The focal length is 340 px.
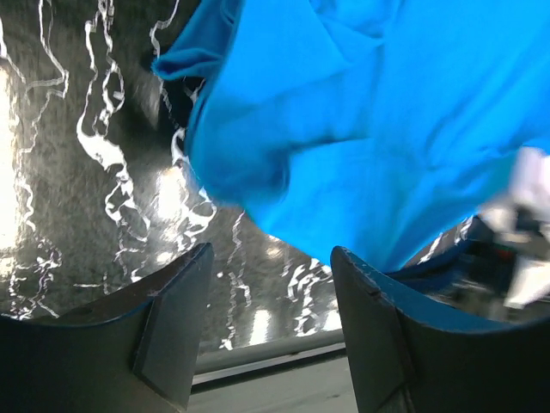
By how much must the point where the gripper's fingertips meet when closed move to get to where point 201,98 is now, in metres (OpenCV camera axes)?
(-0.046, -0.090, 0.063)

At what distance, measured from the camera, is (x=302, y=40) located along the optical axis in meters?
0.22

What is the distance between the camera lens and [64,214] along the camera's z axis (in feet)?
0.68

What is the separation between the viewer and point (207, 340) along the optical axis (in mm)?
293

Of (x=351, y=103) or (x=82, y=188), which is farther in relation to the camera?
(x=351, y=103)

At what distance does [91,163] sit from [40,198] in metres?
0.04

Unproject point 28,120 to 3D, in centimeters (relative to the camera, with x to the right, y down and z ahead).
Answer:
(-13.6, -4.9, 18.2)

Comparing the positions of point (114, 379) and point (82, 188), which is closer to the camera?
point (114, 379)

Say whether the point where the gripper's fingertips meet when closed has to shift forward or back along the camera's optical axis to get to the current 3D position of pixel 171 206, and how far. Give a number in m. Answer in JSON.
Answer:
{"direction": "forward", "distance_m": 0.087}

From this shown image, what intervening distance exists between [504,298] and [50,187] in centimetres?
27.9

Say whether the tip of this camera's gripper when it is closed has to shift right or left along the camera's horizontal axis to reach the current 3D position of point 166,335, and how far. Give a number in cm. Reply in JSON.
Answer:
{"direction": "left", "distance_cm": 2.8}

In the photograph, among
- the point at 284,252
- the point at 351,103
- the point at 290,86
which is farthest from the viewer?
the point at 284,252

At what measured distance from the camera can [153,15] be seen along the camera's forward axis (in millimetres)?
191

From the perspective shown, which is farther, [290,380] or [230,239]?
[290,380]

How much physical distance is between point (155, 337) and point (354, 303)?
66 millimetres

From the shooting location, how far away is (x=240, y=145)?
0.24 m

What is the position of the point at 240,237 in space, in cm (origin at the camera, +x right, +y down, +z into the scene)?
(-2.9, 2.2, 27.1)

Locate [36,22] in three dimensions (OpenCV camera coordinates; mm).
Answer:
(-123, -95, 170)

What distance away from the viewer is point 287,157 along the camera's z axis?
0.834 ft

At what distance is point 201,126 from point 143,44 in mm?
56

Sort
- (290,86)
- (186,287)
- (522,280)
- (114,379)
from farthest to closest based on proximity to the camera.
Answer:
(290,86), (522,280), (186,287), (114,379)

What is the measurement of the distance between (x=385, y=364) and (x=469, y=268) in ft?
0.57

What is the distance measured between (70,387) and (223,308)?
0.24 m

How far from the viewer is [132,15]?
18.7 centimetres

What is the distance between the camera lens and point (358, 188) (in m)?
0.30

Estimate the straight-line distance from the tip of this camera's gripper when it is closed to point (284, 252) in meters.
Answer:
0.15

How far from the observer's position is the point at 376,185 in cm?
30.5
